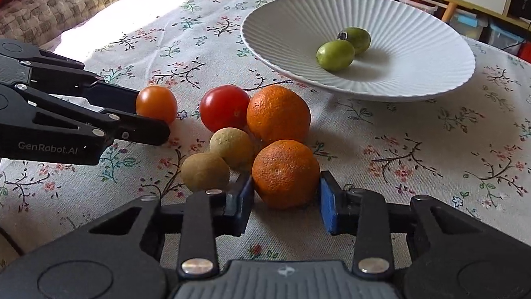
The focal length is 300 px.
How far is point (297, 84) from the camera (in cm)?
24.9
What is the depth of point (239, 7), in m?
0.389
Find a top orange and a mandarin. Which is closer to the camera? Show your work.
Top orange: pixel (277, 114), depth ≈ 17.6 cm
Mandarin: pixel (286, 170), depth ≈ 12.8 cm
Compare the depths: 12.8 < 17.6
Closer: mandarin
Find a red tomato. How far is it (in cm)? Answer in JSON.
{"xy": [154, 101], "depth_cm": 19.1}
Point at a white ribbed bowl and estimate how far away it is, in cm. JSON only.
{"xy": [415, 58], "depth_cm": 26.3}
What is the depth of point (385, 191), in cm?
17.1
